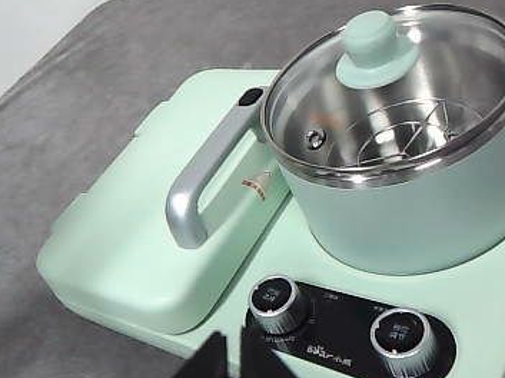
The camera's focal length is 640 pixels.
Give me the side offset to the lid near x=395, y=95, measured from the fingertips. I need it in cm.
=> right by 9.8
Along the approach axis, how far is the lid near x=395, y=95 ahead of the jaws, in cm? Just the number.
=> 27.5
